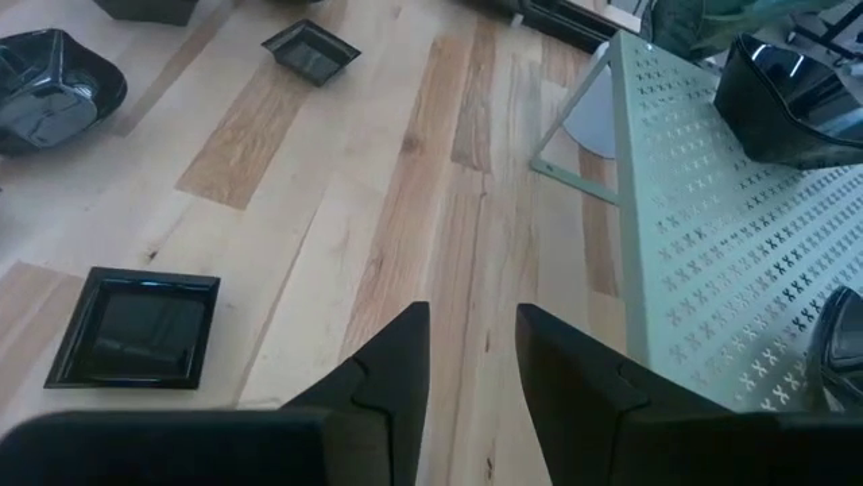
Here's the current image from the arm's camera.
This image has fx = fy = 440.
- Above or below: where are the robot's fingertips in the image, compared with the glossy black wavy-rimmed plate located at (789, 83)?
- below
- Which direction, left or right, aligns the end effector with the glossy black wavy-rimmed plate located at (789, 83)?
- right
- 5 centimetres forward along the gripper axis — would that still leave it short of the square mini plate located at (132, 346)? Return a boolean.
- true
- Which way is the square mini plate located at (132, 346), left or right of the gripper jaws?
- left
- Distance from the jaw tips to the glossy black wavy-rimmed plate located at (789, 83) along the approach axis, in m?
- approximately 0.22 metres
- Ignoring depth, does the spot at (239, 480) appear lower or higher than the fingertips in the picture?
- lower
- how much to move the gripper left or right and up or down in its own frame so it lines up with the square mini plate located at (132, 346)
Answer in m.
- 0.16 metres to the left and 0.07 metres down
